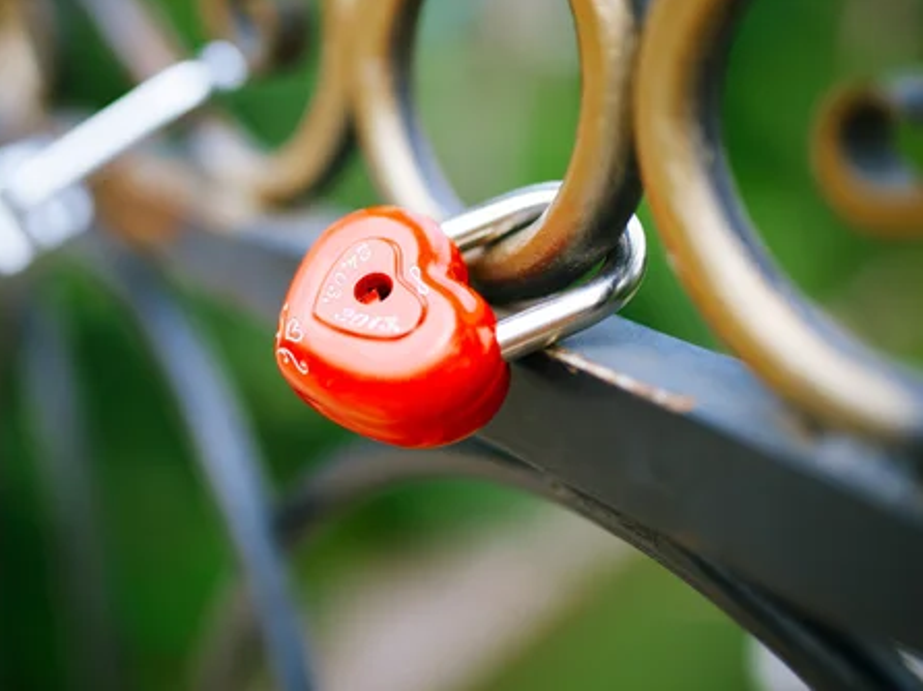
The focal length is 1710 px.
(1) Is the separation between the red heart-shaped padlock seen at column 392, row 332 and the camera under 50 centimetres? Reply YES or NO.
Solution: YES.
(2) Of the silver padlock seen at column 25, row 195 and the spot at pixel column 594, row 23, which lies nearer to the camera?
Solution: The spot at pixel column 594, row 23.
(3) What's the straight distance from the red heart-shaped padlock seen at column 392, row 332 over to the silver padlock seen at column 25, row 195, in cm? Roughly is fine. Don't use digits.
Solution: Fourteen centimetres.
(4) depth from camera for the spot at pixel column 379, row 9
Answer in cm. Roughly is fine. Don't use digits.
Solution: Thirty-three centimetres.
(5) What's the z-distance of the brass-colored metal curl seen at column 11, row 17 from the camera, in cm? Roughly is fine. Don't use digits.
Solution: Fifty-one centimetres.
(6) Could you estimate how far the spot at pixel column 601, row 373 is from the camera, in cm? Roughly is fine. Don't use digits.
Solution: Twenty-nine centimetres.
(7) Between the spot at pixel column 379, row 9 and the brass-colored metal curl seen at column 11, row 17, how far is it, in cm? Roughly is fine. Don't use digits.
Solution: Twenty centimetres.
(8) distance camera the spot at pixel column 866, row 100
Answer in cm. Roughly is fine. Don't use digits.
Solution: Thirty-three centimetres.
